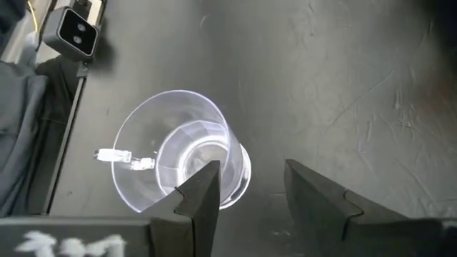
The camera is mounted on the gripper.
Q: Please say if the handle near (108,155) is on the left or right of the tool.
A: left
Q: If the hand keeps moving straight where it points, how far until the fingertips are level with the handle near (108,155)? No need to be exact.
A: about 0.03 m
